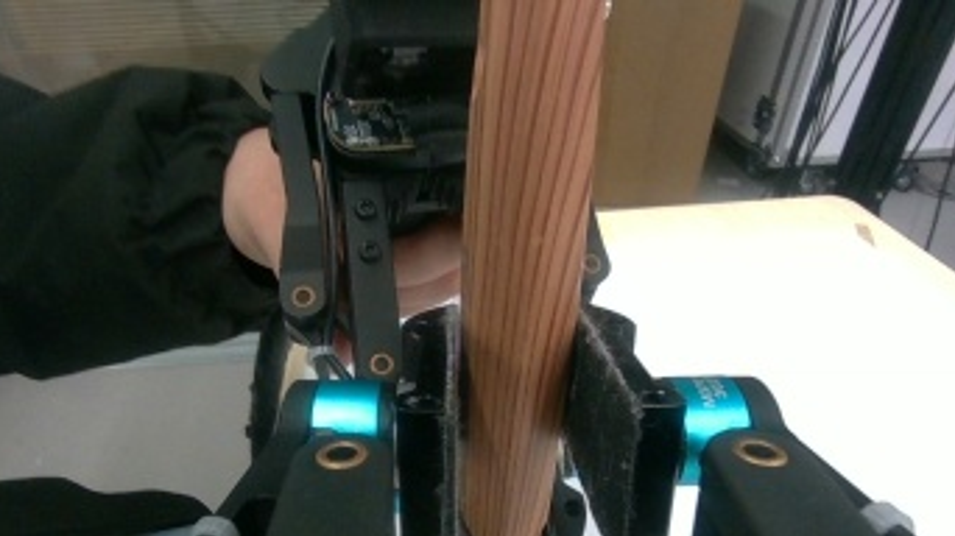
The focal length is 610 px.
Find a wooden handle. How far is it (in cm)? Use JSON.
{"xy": [537, 65], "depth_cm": 7.0}
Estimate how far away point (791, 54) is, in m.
1.85
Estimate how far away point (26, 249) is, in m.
0.27
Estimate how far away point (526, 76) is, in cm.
7.1
